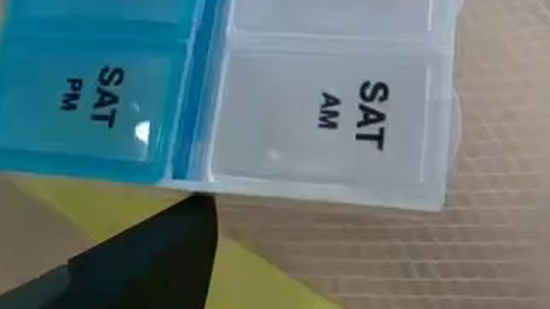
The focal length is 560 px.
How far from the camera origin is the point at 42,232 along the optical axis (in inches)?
5.98

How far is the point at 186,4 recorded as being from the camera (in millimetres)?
105

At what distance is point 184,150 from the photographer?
10.1 cm

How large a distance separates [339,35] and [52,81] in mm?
55

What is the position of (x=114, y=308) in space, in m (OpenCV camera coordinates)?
(-0.019, 0.018, 0.071)

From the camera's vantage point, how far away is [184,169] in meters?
0.101

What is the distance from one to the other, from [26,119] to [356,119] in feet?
0.204

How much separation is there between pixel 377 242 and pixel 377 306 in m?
0.015

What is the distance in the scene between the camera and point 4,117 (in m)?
0.112

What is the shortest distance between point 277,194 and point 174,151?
0.064 feet

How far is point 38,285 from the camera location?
2.83 inches

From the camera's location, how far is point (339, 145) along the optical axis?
0.318ft

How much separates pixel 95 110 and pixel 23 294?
0.143 ft

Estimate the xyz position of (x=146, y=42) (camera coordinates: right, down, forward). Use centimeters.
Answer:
(-2.3, -2.1, 10.6)

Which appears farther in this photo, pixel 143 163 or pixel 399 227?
pixel 399 227

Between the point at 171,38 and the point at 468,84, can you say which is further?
the point at 468,84

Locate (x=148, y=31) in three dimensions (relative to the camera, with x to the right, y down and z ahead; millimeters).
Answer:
(-23, -23, 106)

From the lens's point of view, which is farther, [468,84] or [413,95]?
[468,84]

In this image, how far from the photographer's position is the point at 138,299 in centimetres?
7.7

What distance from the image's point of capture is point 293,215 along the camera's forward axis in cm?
14.4

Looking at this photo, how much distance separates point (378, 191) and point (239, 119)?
2.8 centimetres
